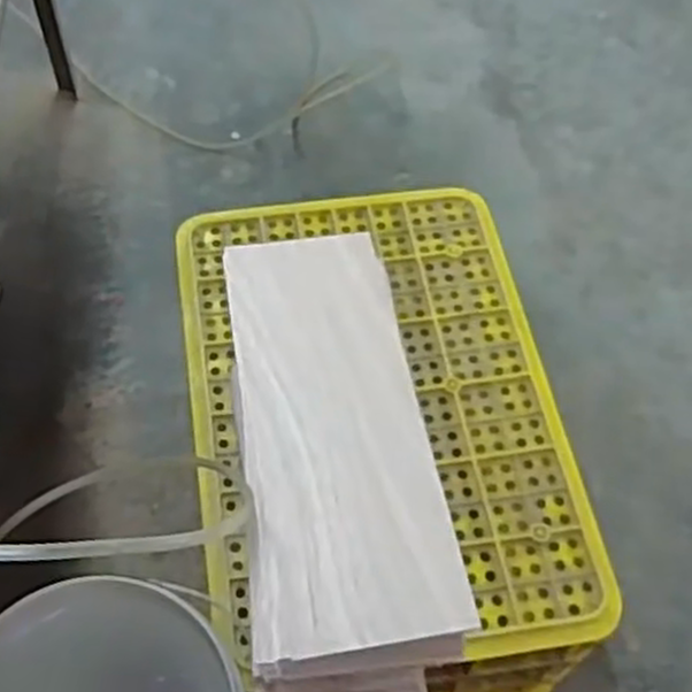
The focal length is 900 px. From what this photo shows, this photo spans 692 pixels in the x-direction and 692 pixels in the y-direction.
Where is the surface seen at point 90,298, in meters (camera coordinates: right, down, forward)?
(-0.411, -0.077, 1.421)

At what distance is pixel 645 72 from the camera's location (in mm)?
1804

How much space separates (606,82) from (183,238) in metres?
1.053

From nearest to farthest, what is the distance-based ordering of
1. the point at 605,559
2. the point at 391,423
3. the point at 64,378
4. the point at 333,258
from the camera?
the point at 391,423, the point at 333,258, the point at 605,559, the point at 64,378

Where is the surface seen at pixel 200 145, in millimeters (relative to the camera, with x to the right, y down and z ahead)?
(-270, -371, 1640)

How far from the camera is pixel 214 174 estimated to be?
1.597m

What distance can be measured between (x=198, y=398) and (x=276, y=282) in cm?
31.5

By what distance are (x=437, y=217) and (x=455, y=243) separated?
47mm

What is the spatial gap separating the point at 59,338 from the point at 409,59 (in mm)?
877

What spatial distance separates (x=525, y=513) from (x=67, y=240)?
2.987ft

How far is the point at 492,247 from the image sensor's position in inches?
45.53

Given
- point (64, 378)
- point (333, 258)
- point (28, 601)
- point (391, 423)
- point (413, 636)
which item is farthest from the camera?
point (64, 378)

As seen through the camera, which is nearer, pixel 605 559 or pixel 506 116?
pixel 605 559

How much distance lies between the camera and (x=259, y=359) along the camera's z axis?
2.294 ft

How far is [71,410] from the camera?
4.370 ft

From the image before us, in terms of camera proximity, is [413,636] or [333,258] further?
[333,258]

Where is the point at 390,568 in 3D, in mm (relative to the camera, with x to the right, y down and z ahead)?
(29, 150, 614)

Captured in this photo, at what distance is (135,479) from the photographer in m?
1.284

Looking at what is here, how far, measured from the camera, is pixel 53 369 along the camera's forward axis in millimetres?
1360

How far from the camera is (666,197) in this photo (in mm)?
1621

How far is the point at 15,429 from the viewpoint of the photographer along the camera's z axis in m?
1.267

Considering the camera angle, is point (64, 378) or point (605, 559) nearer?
point (605, 559)

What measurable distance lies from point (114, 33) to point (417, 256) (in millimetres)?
975
